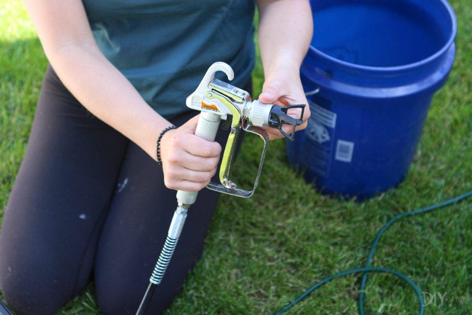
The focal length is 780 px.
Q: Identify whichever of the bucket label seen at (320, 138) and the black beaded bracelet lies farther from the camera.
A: The bucket label.
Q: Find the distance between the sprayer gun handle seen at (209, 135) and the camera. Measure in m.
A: 0.96 metres.
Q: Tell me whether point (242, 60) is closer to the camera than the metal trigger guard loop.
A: No.
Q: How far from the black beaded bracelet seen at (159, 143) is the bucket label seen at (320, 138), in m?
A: 0.37 metres.
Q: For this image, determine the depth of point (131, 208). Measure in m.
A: 1.18 metres.
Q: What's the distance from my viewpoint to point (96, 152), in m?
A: 1.22 metres.
